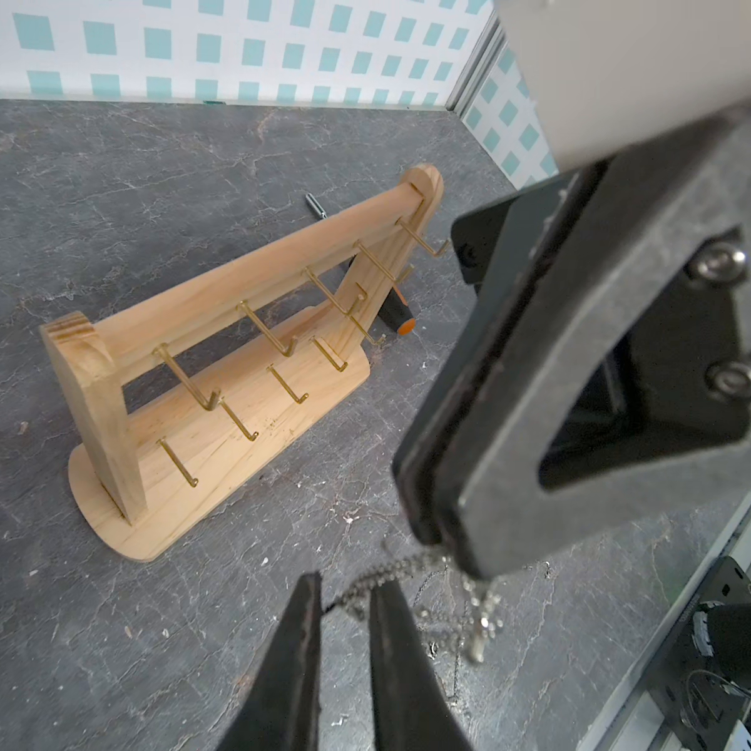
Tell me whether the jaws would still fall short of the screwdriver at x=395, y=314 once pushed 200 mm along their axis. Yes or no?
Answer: yes
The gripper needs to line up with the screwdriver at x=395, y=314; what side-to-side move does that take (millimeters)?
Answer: right by 53 mm
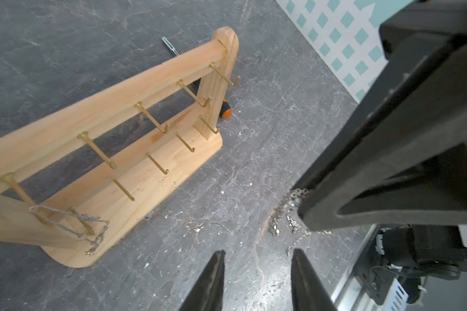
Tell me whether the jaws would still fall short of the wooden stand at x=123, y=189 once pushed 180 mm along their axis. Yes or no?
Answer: no
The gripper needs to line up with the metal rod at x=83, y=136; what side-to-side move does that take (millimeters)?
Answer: left by 114 mm
